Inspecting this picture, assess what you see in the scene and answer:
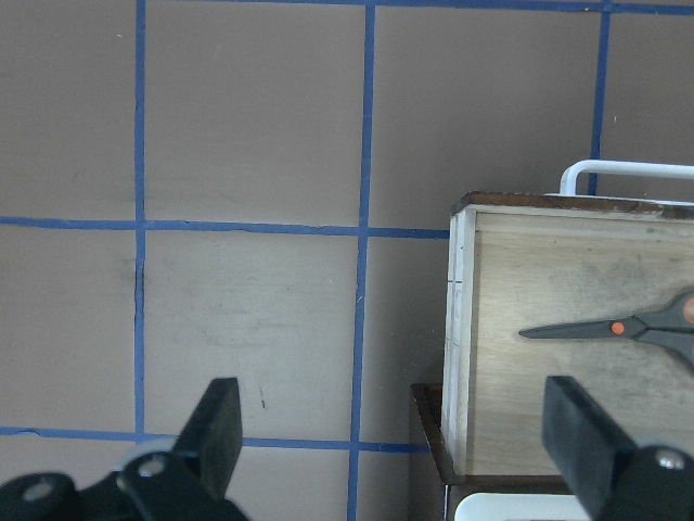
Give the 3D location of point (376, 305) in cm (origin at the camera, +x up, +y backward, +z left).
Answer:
(-4.6, -54.1, -2.9)

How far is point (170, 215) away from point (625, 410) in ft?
1.546

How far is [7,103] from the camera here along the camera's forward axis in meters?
0.539

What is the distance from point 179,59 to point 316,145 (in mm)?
172

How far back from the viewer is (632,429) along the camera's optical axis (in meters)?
0.414

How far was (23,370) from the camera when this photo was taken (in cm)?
54.9

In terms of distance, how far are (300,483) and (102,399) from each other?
0.771 ft

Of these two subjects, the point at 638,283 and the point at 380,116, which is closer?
the point at 638,283

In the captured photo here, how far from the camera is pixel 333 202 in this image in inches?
21.17

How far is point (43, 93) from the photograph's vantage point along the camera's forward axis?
539 mm

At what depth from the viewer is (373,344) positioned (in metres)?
0.542

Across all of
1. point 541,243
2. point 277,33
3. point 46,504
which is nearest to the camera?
point 46,504

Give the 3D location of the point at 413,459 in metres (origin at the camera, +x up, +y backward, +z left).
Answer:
(-0.200, -0.509, -0.065)

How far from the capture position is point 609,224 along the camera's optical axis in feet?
1.308

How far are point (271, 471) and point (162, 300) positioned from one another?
0.725 feet

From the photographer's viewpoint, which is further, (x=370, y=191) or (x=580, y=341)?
(x=370, y=191)

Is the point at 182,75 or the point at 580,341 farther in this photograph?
the point at 182,75

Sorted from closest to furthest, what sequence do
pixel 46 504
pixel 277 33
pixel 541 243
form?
pixel 46 504, pixel 541 243, pixel 277 33

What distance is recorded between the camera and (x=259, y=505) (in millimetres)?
549

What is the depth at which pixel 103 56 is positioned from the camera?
536mm

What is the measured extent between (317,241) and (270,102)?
15.6cm

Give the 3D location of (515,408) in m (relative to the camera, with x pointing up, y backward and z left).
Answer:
(-0.121, -0.416, -0.137)

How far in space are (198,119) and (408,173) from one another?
0.230m
